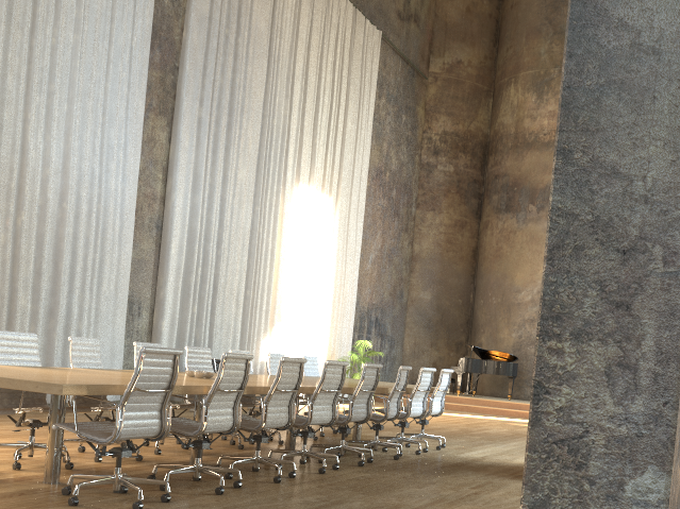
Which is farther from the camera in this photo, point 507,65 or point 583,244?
point 507,65

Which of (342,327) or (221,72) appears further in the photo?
(342,327)

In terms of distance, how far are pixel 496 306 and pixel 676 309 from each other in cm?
2245

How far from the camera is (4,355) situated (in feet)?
24.2

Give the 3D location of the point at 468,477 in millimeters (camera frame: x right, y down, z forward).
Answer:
(1250, 2165, 8857)

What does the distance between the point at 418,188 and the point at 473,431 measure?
11819 mm

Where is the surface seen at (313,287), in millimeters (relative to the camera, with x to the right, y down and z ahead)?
(-555, 713, 19933)

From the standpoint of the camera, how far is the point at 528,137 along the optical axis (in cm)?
2495

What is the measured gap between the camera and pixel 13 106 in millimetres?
12004

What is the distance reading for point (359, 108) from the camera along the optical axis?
21.6m

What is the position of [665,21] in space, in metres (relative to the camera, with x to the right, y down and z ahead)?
(0.98, -0.69, 2.87)

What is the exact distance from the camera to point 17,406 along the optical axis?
7355mm

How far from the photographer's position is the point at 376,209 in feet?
76.6

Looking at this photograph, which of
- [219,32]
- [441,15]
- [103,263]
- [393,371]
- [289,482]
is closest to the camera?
[289,482]

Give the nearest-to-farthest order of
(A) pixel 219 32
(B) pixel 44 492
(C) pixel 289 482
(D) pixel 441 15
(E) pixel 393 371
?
(B) pixel 44 492, (C) pixel 289 482, (A) pixel 219 32, (E) pixel 393 371, (D) pixel 441 15

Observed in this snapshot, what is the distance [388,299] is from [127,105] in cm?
1170

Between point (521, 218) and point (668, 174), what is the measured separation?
22231 millimetres

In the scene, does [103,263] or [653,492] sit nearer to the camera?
[653,492]

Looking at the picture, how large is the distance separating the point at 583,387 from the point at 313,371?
979cm

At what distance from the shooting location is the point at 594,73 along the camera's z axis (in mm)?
2937

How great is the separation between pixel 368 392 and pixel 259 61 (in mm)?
9571

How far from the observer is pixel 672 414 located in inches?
106

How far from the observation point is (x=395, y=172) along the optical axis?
24.4 meters
